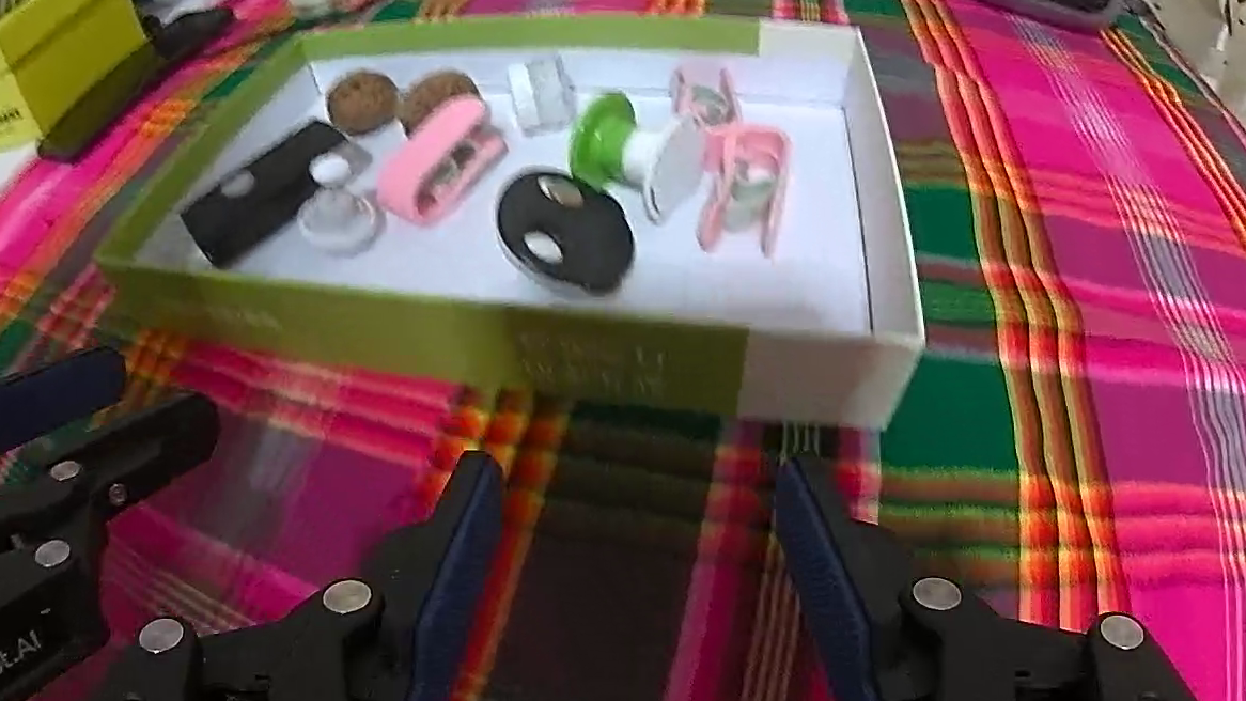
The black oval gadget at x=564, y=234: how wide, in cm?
about 4.0 centimetres
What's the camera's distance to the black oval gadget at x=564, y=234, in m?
about 0.173 metres
